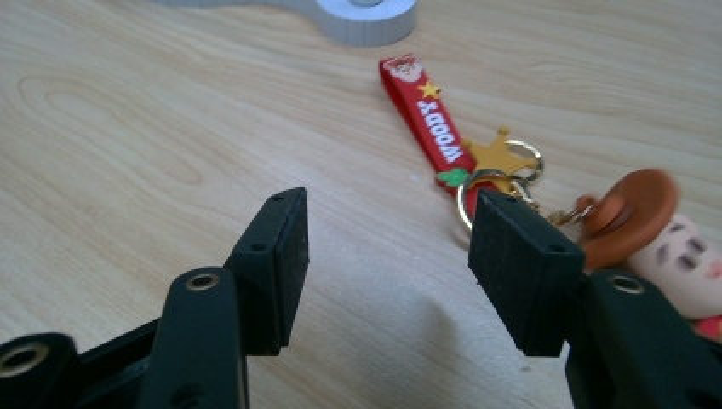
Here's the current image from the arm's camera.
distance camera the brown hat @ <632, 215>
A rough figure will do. 11 cm
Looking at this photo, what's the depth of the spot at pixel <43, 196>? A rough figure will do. 14 cm
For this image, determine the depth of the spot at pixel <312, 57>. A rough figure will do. 20 cm
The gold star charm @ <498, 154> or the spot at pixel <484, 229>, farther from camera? the gold star charm @ <498, 154>
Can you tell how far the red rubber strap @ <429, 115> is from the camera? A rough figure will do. 16 cm
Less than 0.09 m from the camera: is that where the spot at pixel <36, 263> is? no
